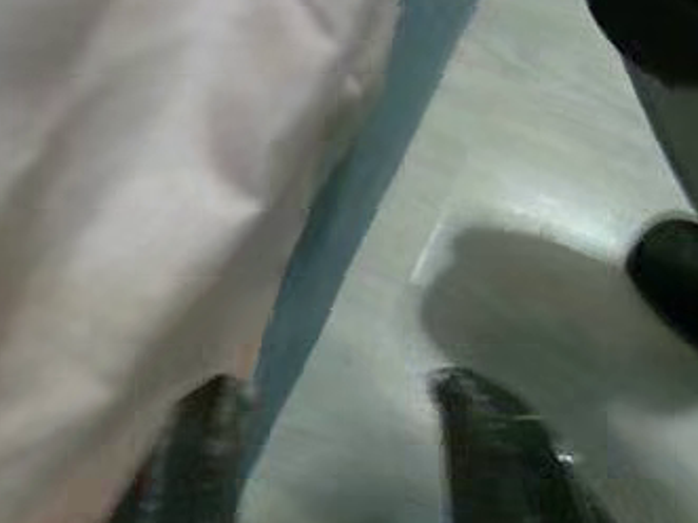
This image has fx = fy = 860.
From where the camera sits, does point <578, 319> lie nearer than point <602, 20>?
nope

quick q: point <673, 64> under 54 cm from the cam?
yep

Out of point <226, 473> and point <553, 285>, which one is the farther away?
Point <553, 285>.

